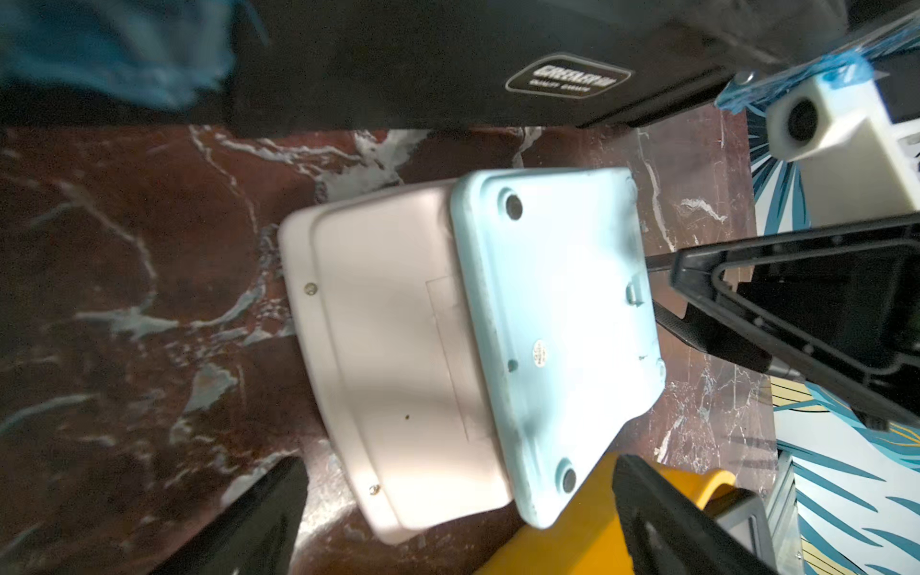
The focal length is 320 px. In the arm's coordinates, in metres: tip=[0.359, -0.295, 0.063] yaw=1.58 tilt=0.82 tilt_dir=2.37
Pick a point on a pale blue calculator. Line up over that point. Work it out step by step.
Pale blue calculator: at (557, 317)
Spot straight below the gripper: (425, 447)
Offset right in the picture ≈ 0.042 m
Offset up in the picture ≈ 0.042 m
Picture right, in the arm's axes = (cos(yaw), sin(yaw)) = (cos(1.58), sin(1.58)) = (-0.009, 1.000)
Picture up, in the arm's axes = (-sin(yaw), cos(yaw)) = (-1.000, -0.009)
Move = offset right × picture right + offset up × picture up = 0.042 × (-0.009, 1.000) + 0.042 × (-1.000, -0.009) = (-0.042, 0.042) m
Goal = tip + move = (0.359, -0.295) + (-0.042, 0.042) = (0.317, -0.253) m
Length of the move = √((-0.042)² + 0.042²) = 0.059 m
Already lined up (within 0.02 m)? 0.059 ≥ 0.02, so no
